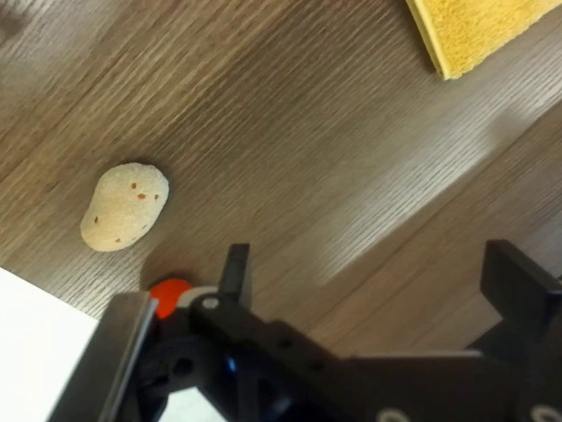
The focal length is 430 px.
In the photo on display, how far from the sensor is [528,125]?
0.31 metres

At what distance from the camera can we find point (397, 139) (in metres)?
0.29

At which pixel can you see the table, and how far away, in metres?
[296,146], 0.284 metres

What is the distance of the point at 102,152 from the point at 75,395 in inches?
8.20

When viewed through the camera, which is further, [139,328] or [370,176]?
[370,176]

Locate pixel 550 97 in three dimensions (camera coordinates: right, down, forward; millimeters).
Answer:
(191, -81, 299)

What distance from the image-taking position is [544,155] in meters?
0.32

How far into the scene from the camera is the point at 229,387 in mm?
109

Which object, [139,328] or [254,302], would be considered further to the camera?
[254,302]

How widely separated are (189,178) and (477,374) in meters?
0.23

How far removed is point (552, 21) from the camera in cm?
27.3

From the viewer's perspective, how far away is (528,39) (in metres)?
0.28

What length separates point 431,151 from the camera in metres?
0.30

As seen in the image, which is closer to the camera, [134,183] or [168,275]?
[134,183]

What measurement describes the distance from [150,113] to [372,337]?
262mm

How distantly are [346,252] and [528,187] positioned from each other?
0.15 metres

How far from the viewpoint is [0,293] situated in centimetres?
109.4

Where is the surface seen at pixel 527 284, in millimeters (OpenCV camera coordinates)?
(73, 22, 125)
